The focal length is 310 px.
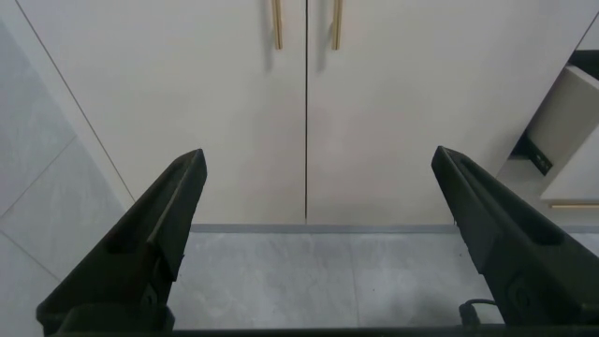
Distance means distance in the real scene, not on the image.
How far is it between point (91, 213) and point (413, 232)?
0.756 m

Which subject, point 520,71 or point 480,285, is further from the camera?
point 480,285

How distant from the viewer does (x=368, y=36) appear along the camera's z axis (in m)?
0.430

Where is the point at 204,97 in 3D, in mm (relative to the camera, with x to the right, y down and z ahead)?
(-152, -118, 493)

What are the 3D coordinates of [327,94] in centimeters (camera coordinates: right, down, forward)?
(4.5, -12.4, 49.2)

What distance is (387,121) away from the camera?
1.738 ft

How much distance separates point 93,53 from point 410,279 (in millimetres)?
772

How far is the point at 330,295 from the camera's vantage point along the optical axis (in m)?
0.718

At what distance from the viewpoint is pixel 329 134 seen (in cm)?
54.8

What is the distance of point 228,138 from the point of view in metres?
0.550

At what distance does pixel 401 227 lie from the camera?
0.822m

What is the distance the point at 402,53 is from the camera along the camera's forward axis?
44.8 centimetres

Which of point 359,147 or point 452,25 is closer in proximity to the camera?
point 452,25

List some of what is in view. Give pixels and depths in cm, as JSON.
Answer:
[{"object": "pulled-out drawer", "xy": [571, 103], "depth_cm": 46.5}, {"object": "closed cupboard doors", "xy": [313, 103], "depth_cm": 50.4}]

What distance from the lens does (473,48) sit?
0.442 metres

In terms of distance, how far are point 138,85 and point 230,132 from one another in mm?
159

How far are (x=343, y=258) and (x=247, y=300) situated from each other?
0.837ft
